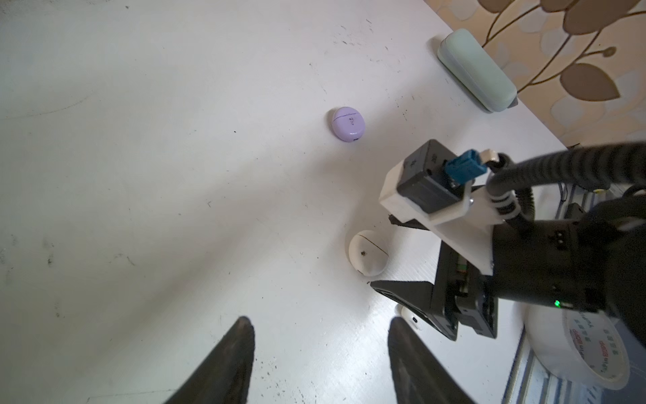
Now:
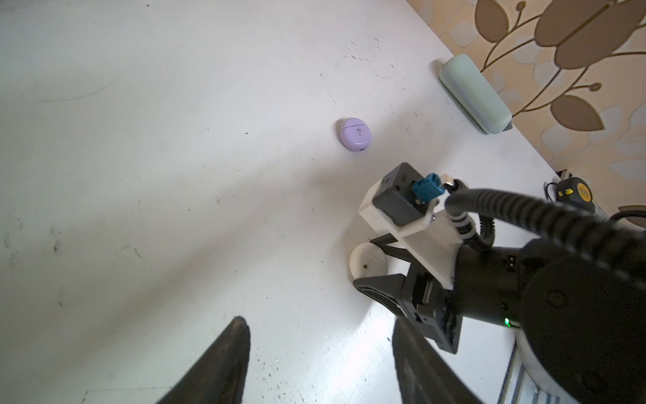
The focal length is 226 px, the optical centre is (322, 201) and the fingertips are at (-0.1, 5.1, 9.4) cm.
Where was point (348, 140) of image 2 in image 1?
[341, 131]
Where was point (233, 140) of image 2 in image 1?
[221, 140]
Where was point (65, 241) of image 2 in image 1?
[58, 254]
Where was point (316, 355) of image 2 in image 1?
[315, 351]
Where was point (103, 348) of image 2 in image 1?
[102, 356]
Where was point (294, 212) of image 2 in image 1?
[288, 209]
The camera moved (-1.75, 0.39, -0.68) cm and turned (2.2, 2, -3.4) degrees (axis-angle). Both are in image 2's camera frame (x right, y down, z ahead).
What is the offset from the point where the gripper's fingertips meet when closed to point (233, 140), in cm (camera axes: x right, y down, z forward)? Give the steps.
Match in image 1: (221, 140)
Lens distortion: small
Corrected for the turn = (221, 140) rotated by (-2.2, -2, 3.4) degrees = (216, 142)
Disparity in x = 216 - 233 = -17 px
Pixels from centre = 216 - 322 = -106 px
Depth = (focal length * move right - pixels from centre * move ahead) / disparity = (226 * (-1.75) - (-106) * (-0.68)) / (-17) = (-395.5 - 72.08) / (-17) = -467.58 / (-17) = 27.5 cm
Right of the camera: about -10.9 cm
Down from the camera: about -6.9 cm
Offset = (right, down, depth) - fingertips = (-10.9, -6.9, 27.5) - (-0.1, 5.1, 9.4) = (-10.8, -12.0, 18.1) cm
Between the fingers? no
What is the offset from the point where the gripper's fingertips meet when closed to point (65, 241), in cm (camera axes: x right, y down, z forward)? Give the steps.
Match in image 1: (58, 254)
Lens distortion: small
Corrected for the turn = (58, 254) rotated by (-2.2, -2, 3.4) degrees = (33, 249)
Disparity in x = 33 - 65 = -32 px
Pixels from centre = 33 - 322 = -289 px
Depth = (focal length * move right - pixels from centre * move ahead) / disparity = (226 * (-1.75) - (-289) * (-0.68)) / (-32) = (-395.5 - 196.52) / (-32) = -592.02 / (-32) = 18.5 cm
Right of the camera: about -21.2 cm
Down from the camera: about 3.1 cm
Offset = (right, down, depth) - fingertips = (-21.2, 3.1, 18.5) - (-0.1, 5.1, 9.4) = (-21.1, -2.0, 9.1) cm
Between the fingers? no
